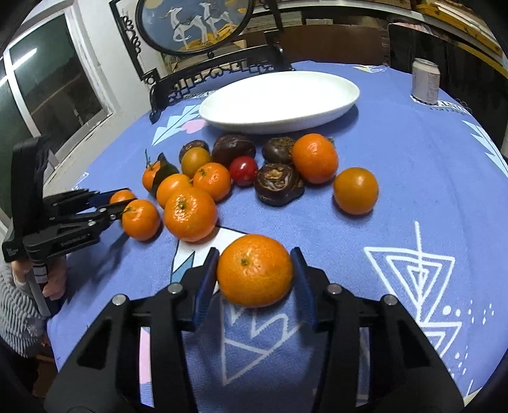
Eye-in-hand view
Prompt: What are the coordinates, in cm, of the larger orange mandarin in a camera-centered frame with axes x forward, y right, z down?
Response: (9.7, 0.0, 3.6)

